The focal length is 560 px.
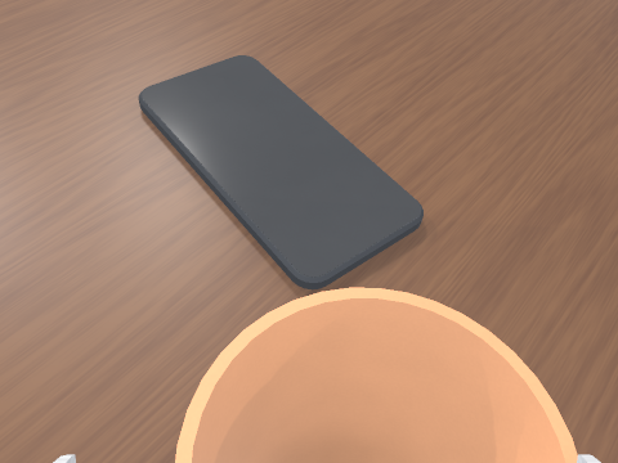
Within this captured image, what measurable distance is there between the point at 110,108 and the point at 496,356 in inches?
9.89

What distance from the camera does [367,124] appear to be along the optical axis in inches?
12.25

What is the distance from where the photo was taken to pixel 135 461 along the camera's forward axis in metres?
0.190

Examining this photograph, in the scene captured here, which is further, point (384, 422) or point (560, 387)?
point (560, 387)

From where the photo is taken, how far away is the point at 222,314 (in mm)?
228

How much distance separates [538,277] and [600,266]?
0.108 ft

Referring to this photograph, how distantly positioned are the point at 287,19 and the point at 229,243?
0.192m

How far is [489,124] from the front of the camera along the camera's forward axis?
0.319 meters

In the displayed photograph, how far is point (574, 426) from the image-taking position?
208mm

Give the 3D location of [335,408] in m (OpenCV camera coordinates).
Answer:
(0.008, 0.051, 0.162)

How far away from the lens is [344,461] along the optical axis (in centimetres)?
18.6

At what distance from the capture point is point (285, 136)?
0.941 feet

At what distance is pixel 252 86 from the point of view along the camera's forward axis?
31.1cm

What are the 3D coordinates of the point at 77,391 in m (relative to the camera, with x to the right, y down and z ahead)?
(-0.083, 0.058, 0.204)

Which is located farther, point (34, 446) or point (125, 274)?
point (125, 274)

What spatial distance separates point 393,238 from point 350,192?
0.032 m

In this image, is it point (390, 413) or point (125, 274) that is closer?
point (390, 413)
